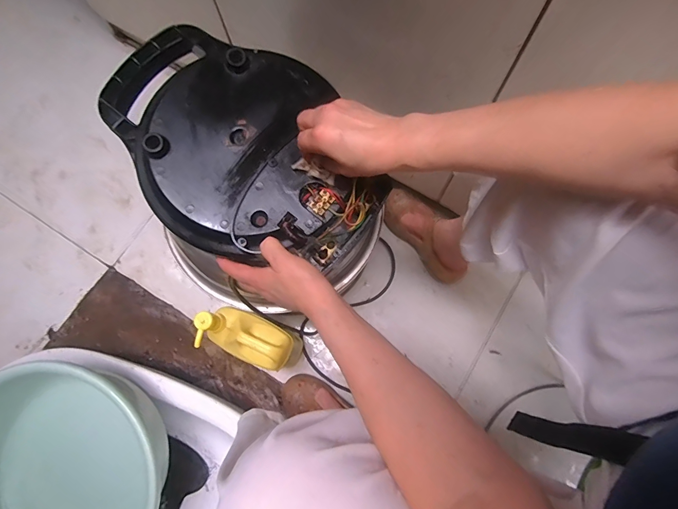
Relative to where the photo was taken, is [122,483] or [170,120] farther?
[122,483]

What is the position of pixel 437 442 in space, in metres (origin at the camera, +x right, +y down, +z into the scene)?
(0.080, 0.153, 0.299)

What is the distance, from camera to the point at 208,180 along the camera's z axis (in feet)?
1.47

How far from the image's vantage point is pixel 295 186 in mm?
457

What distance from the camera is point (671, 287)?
32.4 centimetres

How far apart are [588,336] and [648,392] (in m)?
0.07

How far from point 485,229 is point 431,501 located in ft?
1.05

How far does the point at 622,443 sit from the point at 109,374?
73.4cm

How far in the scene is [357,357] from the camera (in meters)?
0.36

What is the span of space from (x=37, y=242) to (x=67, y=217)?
8.7 cm

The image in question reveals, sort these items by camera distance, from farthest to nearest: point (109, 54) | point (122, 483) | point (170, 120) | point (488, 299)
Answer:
1. point (109, 54)
2. point (488, 299)
3. point (122, 483)
4. point (170, 120)

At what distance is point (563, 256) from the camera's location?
15.56 inches

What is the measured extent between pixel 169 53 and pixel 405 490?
57.6 centimetres

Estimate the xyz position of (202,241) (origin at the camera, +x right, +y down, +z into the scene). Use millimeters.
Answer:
(-164, -16, 452)

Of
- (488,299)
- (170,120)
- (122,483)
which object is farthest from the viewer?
(488,299)

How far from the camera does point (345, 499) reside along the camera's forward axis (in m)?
0.27

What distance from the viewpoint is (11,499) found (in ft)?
2.04

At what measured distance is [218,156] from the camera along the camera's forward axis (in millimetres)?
454

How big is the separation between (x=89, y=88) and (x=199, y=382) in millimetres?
790

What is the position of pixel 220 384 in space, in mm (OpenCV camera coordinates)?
(-254, 278, 796)

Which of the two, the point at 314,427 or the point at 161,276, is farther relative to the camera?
the point at 161,276

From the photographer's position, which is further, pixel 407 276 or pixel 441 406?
pixel 407 276

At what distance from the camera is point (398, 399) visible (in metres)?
0.33
